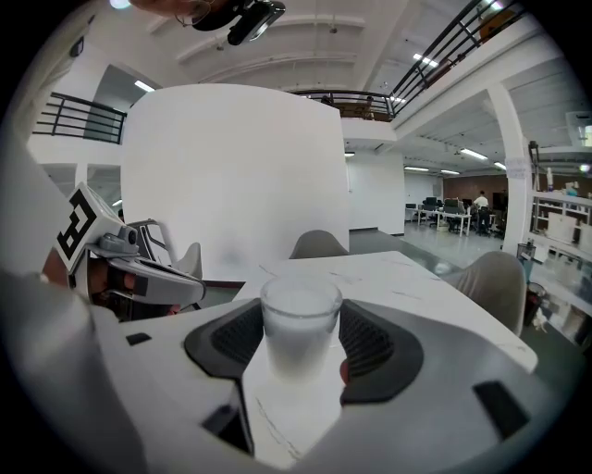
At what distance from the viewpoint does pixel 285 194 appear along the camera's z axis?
4.688 feet

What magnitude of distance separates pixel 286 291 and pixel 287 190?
1.416 m

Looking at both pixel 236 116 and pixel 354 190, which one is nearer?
pixel 236 116

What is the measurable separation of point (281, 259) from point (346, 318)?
5.019ft

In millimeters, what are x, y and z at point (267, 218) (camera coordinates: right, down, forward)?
(-328, -174, 1487)

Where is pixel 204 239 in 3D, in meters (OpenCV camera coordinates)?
(-1.188, 0.067, 1.592)

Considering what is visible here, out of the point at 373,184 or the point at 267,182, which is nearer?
the point at 267,182

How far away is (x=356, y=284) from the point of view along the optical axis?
42.2 centimetres

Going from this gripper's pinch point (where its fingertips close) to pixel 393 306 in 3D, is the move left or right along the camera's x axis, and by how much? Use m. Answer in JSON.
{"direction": "right", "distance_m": 0.253}

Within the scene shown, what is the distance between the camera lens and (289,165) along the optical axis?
1365 millimetres

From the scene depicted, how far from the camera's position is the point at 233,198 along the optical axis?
1465 millimetres

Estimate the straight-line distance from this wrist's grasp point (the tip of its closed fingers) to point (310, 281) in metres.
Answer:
0.023

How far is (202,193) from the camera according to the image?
1.475 meters

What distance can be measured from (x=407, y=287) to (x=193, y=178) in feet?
7.043

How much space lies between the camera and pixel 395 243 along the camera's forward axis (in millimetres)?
2979

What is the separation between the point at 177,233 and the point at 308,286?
228.9 centimetres

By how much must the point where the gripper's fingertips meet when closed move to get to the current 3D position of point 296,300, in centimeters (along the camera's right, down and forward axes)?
(0.6, -0.8, -1.7)

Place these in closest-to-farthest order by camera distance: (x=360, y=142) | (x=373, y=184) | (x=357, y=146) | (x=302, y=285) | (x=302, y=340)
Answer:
(x=302, y=340)
(x=302, y=285)
(x=360, y=142)
(x=357, y=146)
(x=373, y=184)

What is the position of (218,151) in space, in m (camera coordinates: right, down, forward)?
(-0.923, -0.962, 1.362)

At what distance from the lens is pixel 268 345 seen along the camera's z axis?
9.1 centimetres

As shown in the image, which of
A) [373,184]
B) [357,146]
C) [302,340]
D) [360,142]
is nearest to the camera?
[302,340]

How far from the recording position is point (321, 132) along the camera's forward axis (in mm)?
1280

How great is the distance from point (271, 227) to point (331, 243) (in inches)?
29.93

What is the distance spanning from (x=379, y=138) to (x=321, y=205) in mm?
2616

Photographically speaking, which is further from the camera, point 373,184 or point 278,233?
point 373,184

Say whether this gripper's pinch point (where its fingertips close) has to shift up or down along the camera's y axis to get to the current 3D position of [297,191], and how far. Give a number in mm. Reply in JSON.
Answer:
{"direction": "up", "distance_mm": 498}

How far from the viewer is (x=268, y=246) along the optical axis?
1.553 meters
